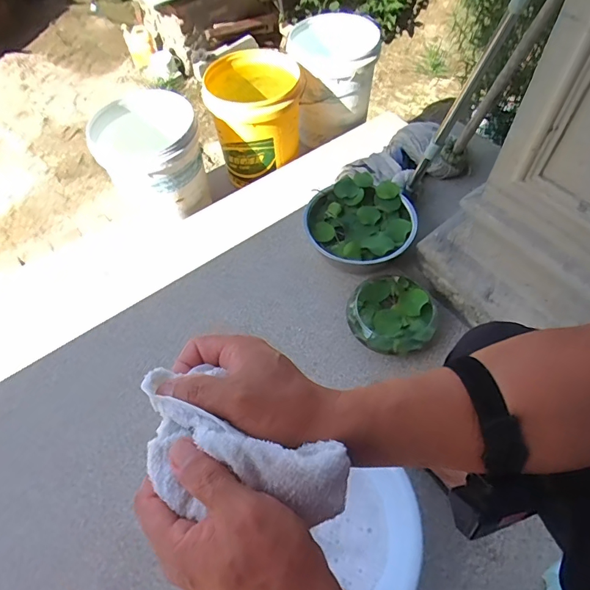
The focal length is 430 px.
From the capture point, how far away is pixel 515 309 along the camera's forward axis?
0.898 meters

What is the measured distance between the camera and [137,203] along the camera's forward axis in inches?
52.82

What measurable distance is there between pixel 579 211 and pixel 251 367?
66.5 centimetres

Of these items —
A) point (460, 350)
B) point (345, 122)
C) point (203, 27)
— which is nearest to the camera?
point (460, 350)

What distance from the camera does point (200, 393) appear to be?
0.283 meters

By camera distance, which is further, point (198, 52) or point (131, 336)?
point (198, 52)

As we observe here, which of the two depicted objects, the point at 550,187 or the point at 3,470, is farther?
the point at 3,470

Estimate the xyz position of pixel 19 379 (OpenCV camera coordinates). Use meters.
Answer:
(-0.621, 0.191, 0.974)

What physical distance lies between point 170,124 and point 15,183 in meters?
1.302

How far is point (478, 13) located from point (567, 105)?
639mm

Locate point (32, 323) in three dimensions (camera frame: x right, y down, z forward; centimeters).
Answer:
(-75.3, 8.1, 123.9)

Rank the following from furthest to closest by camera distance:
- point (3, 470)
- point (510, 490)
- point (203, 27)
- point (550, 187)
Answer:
point (203, 27), point (3, 470), point (550, 187), point (510, 490)

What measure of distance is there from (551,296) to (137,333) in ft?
2.962

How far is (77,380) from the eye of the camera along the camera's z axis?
97.3 centimetres

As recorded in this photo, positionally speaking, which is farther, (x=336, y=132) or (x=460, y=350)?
(x=336, y=132)

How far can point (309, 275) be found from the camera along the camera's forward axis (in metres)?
1.079

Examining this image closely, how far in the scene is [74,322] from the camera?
1279 millimetres

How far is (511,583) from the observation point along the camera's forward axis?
2.323 ft

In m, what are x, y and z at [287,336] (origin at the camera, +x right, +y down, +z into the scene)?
(-0.016, 0.097, 1.000)

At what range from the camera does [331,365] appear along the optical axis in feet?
3.137

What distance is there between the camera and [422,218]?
3.864 ft

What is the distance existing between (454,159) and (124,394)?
1051mm

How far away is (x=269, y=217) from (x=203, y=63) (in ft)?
5.488
